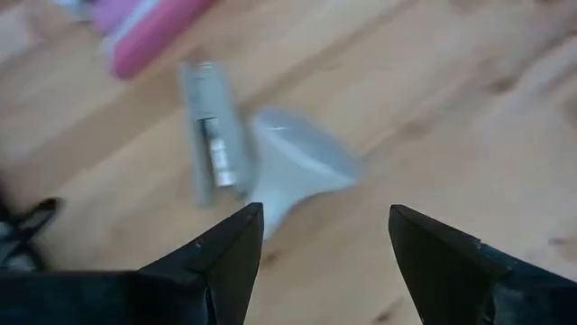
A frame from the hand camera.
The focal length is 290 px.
Prompt: With the spot at (x=431, y=246) as zero, what's the depth of the spot at (x=69, y=24)?
Response: 19.9 cm

Prompt: With the spot at (x=94, y=19) as zero, what's the depth of the spot at (x=544, y=107)?
Response: 4.3 cm

Prompt: depth from camera for the spot at (x=425, y=151)
Response: 28.4 cm

Prompt: how far away is the spot at (x=68, y=159) from the camera in this shot
Response: 25.9 cm

